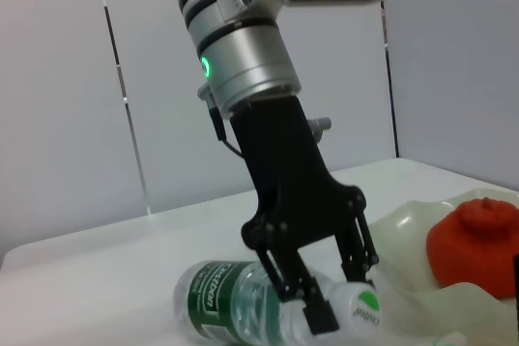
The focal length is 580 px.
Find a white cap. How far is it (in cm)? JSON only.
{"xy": [355, 301], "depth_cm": 32.4}
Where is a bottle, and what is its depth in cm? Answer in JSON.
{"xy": [225, 301], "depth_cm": 40.4}
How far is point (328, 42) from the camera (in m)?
0.882
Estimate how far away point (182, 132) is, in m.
0.854
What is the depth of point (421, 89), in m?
0.850
